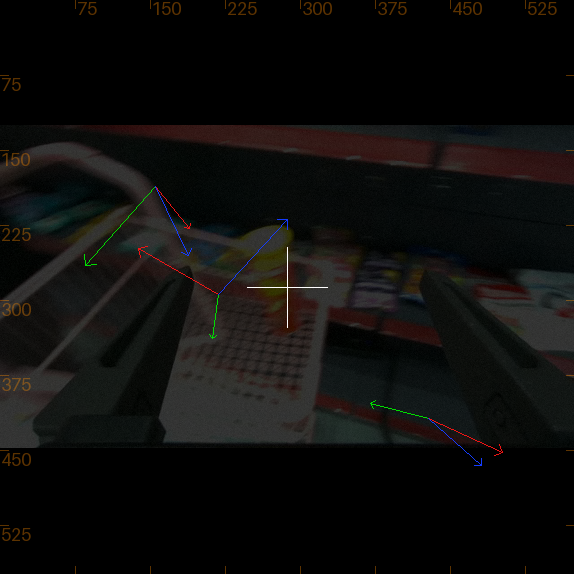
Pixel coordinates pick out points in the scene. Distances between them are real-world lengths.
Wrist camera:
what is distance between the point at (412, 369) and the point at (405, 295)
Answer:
45.1 centimetres
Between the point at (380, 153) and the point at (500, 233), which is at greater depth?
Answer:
The point at (500, 233)
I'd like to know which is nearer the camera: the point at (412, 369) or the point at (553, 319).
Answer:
The point at (553, 319)
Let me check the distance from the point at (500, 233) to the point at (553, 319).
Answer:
25.9 centimetres
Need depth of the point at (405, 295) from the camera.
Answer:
75.6 centimetres
